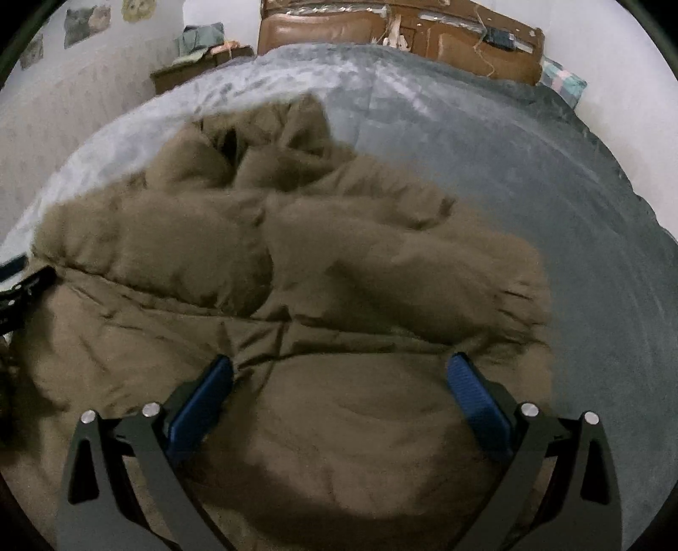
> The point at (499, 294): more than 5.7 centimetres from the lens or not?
Yes.
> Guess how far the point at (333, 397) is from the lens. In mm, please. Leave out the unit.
101
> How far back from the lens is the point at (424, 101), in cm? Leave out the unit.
49.5
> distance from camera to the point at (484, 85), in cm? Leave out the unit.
81.3
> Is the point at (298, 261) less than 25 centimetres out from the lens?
Yes.
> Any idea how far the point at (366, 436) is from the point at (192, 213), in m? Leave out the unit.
0.148
